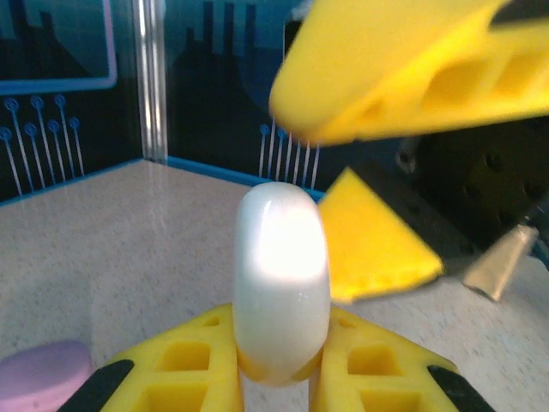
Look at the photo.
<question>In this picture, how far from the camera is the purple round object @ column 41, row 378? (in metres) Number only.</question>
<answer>0.210</answer>
